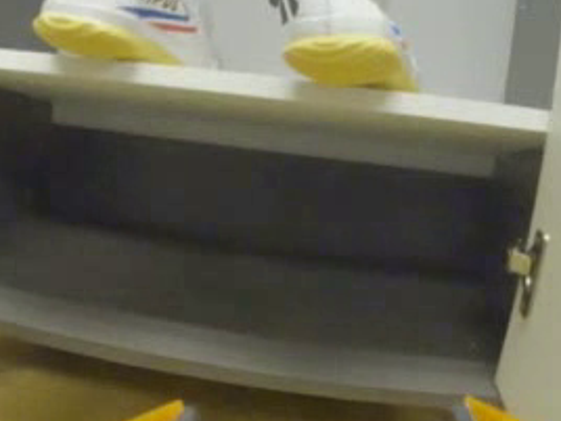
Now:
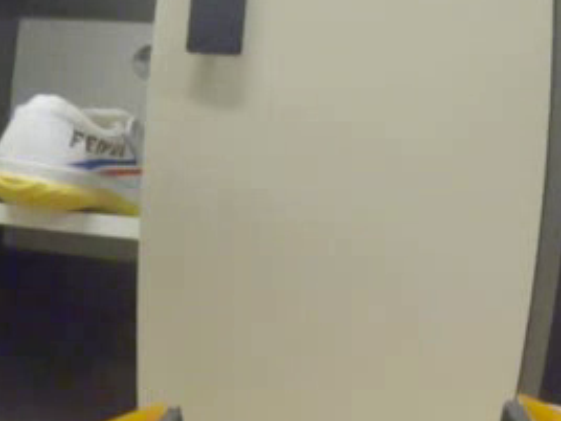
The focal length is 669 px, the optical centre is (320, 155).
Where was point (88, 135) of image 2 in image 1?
out of view
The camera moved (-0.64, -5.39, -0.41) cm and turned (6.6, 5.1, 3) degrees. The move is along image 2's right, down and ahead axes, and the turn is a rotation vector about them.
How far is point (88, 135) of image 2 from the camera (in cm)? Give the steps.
In image 1: out of view, so can't triangulate
Depth ≈ 41.2 cm
